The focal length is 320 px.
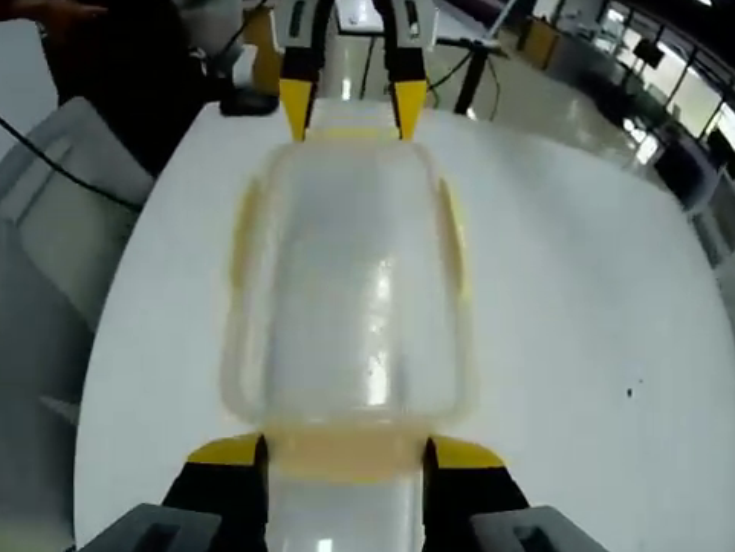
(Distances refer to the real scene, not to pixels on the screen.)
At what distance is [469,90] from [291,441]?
83.1cm

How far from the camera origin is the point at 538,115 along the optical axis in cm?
249.1

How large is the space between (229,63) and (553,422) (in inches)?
40.77

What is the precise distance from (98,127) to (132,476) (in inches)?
14.47

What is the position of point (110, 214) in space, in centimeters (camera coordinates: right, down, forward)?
(-31.0, -8.1, 29.9)

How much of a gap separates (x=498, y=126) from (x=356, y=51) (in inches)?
90.03

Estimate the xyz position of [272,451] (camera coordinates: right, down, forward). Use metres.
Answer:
(-0.035, 0.066, 0.106)

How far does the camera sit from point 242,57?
2.469 feet

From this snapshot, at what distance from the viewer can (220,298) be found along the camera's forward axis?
0.27m

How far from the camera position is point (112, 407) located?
7.89 inches

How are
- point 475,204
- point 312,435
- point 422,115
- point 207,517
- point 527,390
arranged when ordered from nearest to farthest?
point 207,517
point 312,435
point 527,390
point 475,204
point 422,115

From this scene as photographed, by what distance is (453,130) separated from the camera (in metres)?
0.49

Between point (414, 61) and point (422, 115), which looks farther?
point (422, 115)

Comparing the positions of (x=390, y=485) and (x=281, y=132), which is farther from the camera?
(x=281, y=132)

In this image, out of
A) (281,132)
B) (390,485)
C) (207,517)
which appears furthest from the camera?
(281,132)

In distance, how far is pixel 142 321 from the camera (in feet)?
0.82

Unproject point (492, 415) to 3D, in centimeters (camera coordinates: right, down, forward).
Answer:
(11.1, 11.8, 24.8)

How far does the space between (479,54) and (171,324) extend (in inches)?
31.34

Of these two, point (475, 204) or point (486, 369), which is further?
point (475, 204)

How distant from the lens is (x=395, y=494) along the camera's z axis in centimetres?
20.5

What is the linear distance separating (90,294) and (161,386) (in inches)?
6.48

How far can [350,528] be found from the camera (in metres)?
0.19

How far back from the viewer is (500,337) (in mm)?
291
